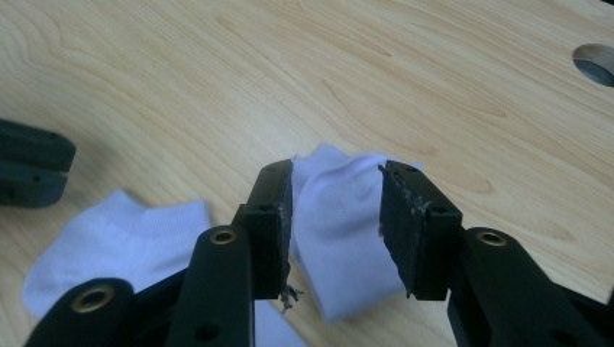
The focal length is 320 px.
Query: Depth estimate for the folded sock located at <341, 239>, please.
Result: Approximately 6.4 inches.
Query: Which object, the surface at <387, 149> or the surface at <410, 333>, has more distance to the camera?
Result: Farther: the surface at <387, 149>
Query: Is the surface at <472, 232> more than 6 inches from where the picture was taken?
Result: No
